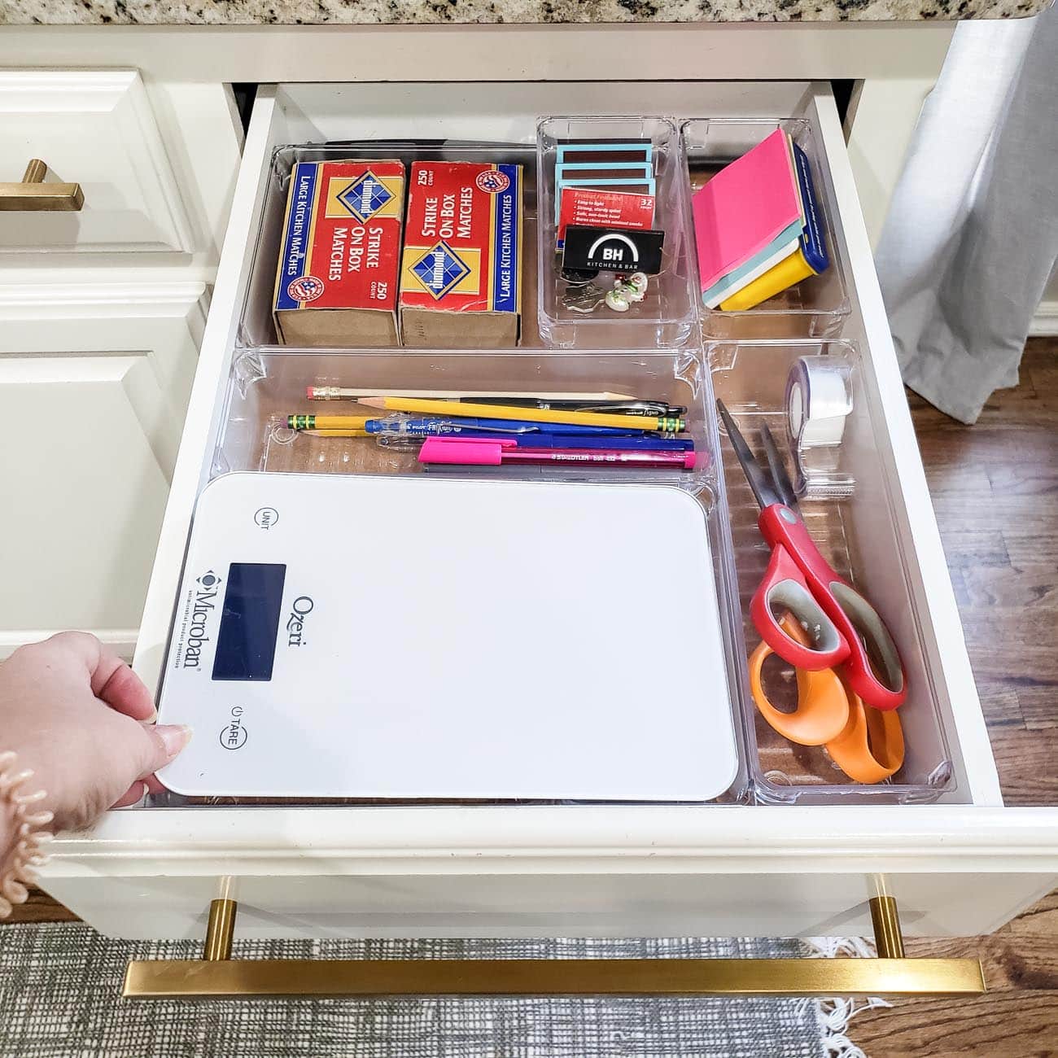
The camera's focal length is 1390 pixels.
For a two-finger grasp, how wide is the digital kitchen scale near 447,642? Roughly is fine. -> About 0.13 meters
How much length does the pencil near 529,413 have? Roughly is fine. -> About 0.18 meters
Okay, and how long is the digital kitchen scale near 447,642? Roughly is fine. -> About 0.23 meters
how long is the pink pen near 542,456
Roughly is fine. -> About 0.13 meters
